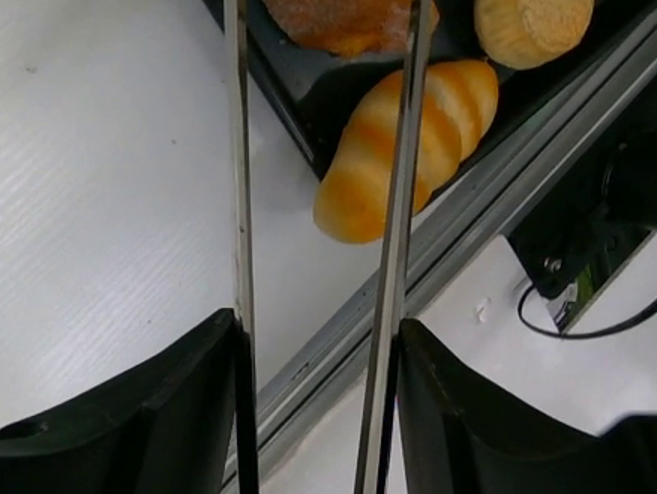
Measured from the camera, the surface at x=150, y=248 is 28.1 cm away.
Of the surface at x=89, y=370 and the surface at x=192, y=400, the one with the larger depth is the surface at x=89, y=370.
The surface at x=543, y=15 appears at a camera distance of 29.4 cm.
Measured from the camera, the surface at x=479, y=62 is 31.4 cm away.
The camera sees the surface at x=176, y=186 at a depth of 27.7 cm.
